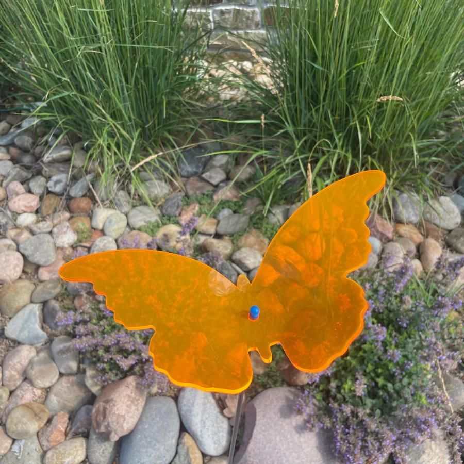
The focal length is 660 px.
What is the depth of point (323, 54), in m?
0.784
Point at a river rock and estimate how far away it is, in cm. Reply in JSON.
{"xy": [204, 421], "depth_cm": 68.3}
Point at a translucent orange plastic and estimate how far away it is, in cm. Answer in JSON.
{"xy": [224, 307], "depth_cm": 57.2}
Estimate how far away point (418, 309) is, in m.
0.690
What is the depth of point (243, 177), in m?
0.884
